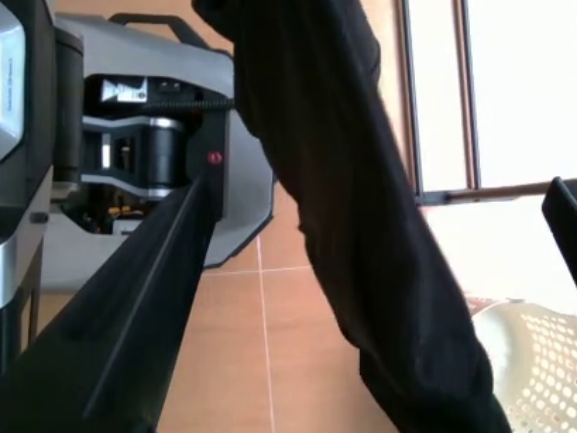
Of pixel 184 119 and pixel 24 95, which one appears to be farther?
pixel 184 119

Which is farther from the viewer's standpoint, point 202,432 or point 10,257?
point 202,432

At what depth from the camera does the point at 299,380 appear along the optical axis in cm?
123.8

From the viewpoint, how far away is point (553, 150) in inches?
43.75

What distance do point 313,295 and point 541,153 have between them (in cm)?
70.4

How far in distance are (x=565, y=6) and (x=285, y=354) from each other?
1178 millimetres

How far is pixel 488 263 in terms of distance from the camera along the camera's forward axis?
1.143 metres

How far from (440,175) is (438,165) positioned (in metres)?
0.027

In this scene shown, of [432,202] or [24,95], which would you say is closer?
[24,95]

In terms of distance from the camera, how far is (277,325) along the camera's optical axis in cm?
123.8

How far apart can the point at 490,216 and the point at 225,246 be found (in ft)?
2.216

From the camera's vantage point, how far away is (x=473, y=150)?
44.48 inches

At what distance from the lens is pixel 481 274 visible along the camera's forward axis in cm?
114.6

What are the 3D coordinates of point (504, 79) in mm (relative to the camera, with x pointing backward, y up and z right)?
(-1117, 355, 559)

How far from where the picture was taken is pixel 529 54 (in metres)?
1.110

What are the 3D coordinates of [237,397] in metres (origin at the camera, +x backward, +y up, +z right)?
(-1.254, -0.486, -0.131)

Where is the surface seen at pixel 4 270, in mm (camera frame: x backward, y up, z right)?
(-374, -41, -213)

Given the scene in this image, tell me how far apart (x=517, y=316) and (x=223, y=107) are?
0.880 meters

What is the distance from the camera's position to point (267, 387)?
1247 millimetres

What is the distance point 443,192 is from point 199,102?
0.631 meters

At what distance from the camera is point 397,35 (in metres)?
1.138
